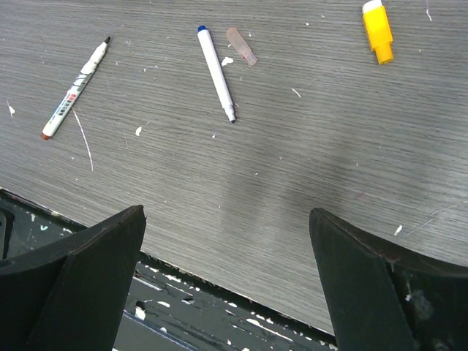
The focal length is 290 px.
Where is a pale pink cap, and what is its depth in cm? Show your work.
Position in the image: (242, 46)
Opposite edges: (228, 29), (253, 65)
Apparent span = √((253 - 228)² + (65 - 29)²) = 44 px
True span ≈ 3.7 cm
Distance = focal length × true span / apparent span = 290 × 3.7 / 44 = 24.4 cm
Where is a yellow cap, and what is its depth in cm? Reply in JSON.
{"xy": [378, 31], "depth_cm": 18.7}
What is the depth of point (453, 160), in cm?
18.7
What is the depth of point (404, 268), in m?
0.072
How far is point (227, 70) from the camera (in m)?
0.239
